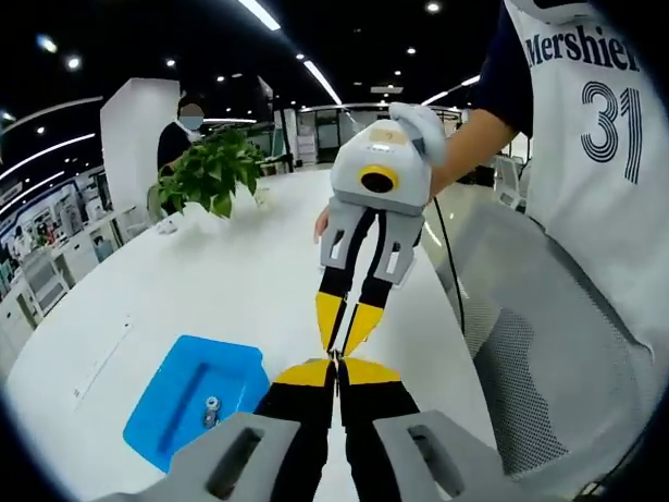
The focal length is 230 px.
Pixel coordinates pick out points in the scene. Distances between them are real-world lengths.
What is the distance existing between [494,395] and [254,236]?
25.64 inches

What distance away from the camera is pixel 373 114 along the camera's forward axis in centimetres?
521.9

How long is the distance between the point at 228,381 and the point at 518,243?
17.00 inches

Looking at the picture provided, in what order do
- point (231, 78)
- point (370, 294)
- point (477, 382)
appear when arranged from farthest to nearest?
point (231, 78), point (477, 382), point (370, 294)

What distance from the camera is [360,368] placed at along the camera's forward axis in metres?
0.098

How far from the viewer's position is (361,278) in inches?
16.18

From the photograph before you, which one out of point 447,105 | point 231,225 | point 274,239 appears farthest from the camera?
point 447,105

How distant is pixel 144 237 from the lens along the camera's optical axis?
0.761 m

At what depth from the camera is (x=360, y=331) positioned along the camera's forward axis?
6.54 inches

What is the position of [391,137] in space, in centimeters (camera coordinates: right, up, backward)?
(3.7, 7.5, -13.6)

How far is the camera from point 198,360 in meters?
0.240

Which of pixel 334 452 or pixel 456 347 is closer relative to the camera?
pixel 334 452

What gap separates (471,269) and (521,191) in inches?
81.66

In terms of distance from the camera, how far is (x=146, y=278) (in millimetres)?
456

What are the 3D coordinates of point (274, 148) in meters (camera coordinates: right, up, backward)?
(-0.490, 0.842, -1.714)

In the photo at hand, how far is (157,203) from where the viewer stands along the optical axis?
20.13 inches

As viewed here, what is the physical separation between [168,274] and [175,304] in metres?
0.155

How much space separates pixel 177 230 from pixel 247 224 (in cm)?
34.9

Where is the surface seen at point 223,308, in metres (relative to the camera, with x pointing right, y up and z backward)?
(-0.191, -0.098, -0.353)

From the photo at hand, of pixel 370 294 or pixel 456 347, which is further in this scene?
pixel 456 347

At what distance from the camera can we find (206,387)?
8.41 inches

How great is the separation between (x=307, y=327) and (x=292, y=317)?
33 millimetres

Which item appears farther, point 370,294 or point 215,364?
point 215,364
